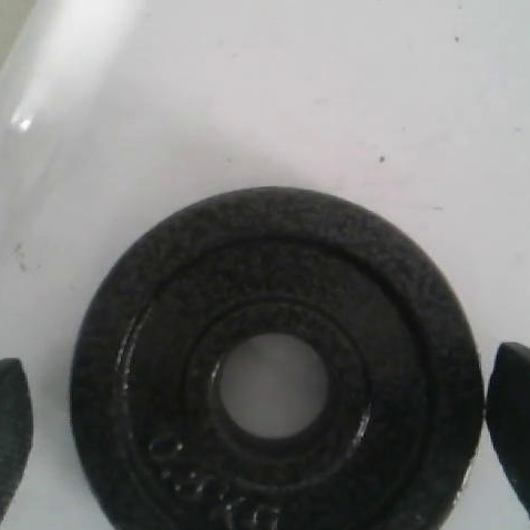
Could you work out how far sideways the hand must move to line up with the black plate seen at x=276, y=371 (inches)?
Answer:
0.2 in to the right
Project the fingertip-to-black plate seen at x=276, y=371 vector onto the approach axis: how long is it (inches)?
Answer:
0.4 in
